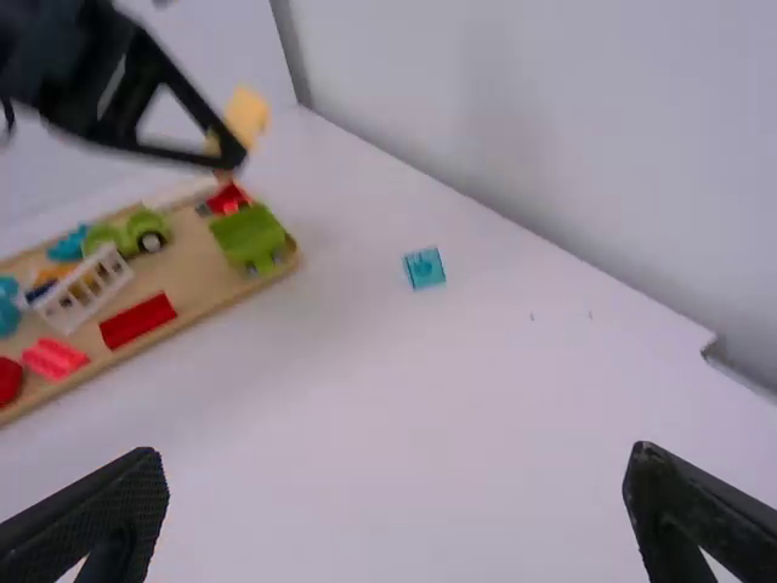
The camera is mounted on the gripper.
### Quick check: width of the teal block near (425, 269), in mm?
35 millimeters

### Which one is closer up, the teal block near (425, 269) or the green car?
The teal block

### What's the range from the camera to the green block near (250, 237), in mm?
484 millimeters

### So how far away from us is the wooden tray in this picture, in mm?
502 millimeters

